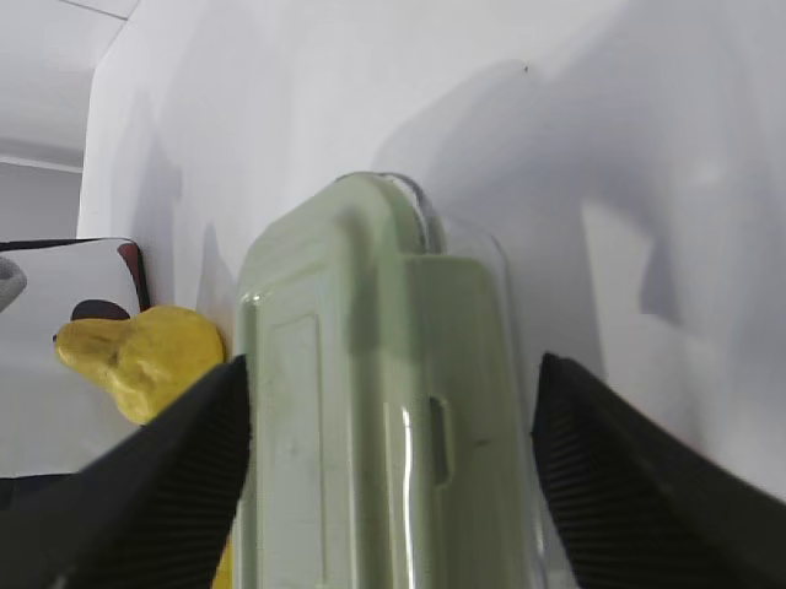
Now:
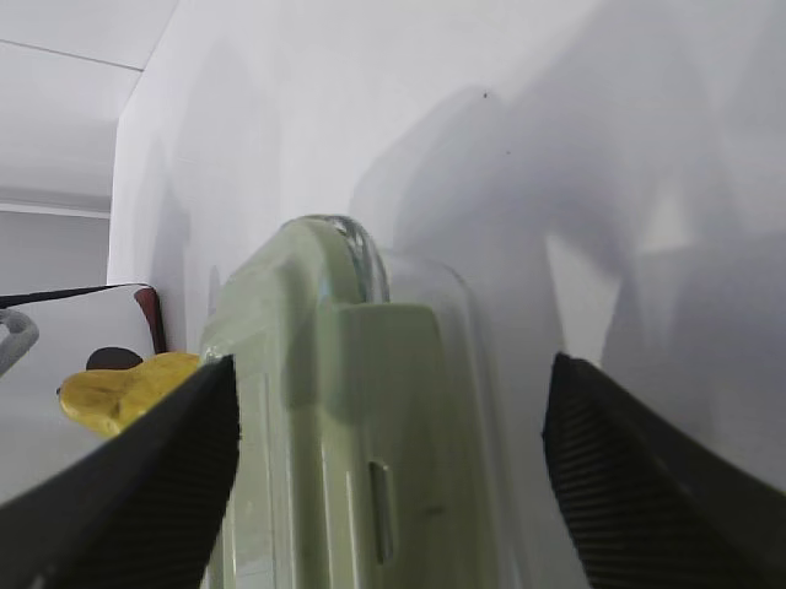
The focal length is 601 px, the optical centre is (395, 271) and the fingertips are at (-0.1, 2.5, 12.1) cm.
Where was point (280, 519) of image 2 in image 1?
[338, 454]
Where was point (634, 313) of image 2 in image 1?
[666, 274]
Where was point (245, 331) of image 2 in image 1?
[294, 278]
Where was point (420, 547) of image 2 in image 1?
[470, 473]
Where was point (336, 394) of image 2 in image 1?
[400, 337]
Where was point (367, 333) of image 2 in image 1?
[429, 281]
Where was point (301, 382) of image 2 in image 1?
[364, 327]
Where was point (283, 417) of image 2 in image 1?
[343, 362]
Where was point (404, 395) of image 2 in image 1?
[460, 340]
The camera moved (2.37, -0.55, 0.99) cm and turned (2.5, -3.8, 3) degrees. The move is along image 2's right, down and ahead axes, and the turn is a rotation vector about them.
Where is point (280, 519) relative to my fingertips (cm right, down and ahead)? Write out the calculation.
Match in image 1: (338, 454)
Lens distortion: small
Corrected for the turn = (338, 454) rotated by (-2.5, 3.8, -3) degrees = (388, 484)
Shift in x = 388 - 280 = 108 px
Pixels from centre = 388 - 395 = -7 px
Depth = (focal length * move right - pixels from centre * move ahead) / shift = (601 * 2.37 - (-7) * 0.99) / 108 = (1424.37 - (-6.93)) / 108 = 1431.3 / 108 = 13.3 cm
Right of the camera = (x - centre x) * depth / focal length = (280 - 395) * 13.3 / 601 = -2.5 cm
Down from the camera = (y - centre y) * depth / focal length = (519 - 271) * 13.3 / 601 = 5.5 cm
From the fingertips = (right, down, depth) - fingertips = (-2.5, 5.5, 13.3) - (-0.1, 2.5, 12.1) = (-2.4, 3.0, 1.2) cm
Is that point where the fingertips would close? no
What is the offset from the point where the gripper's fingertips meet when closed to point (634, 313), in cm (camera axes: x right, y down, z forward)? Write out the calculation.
Match in image 1: (666, 274)
Lens distortion: small
Corrected for the turn = (666, 274) rotated by (-2.5, 3.8, -3) degrees = (716, 285)
Shift in x = 716 - 634 = 82 px
Pixels from centre = 716 - 395 = 321 px
Depth = (focal length * move right - pixels from centre * move ahead) / shift = (601 * 2.37 - 321 * 0.99) / 82 = (1424.37 - 317.79) / 82 = 1106.58 / 82 = 13.5 cm
Right of the camera = (x - centre x) * depth / focal length = (634 - 395) * 13.5 / 601 = 5.4 cm
Down from the camera = (y - centre y) * depth / focal length = (313 - 271) * 13.5 / 601 = 0.9 cm
From the fingertips = (right, down, depth) - fingertips = (5.4, 0.9, 13.5) - (-0.1, 2.5, 12.1) = (5.5, -1.6, 1.4) cm
Is that point where the fingertips would close? no
